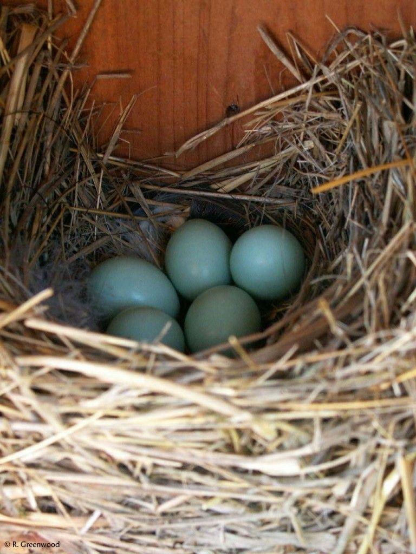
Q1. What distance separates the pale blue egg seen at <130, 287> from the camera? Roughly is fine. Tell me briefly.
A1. Around 0.21 meters.

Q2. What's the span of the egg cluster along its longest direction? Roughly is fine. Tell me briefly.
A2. Somewhere around 0.05 meters.

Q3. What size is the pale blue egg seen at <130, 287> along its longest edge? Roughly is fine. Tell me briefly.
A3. Roughly 0.02 meters at its longest.

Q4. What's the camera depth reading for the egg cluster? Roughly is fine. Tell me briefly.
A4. Estimated at 0.22 meters.

